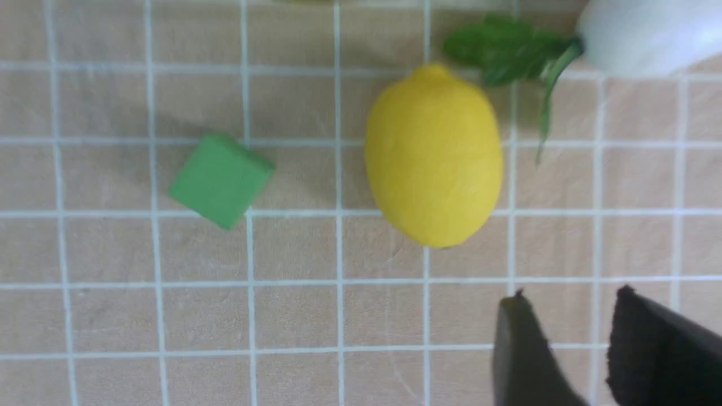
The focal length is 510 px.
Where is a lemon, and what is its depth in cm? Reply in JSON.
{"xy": [435, 161], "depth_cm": 22.4}
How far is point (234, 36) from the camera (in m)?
0.274
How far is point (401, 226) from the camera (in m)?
0.244
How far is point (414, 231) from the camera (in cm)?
24.0
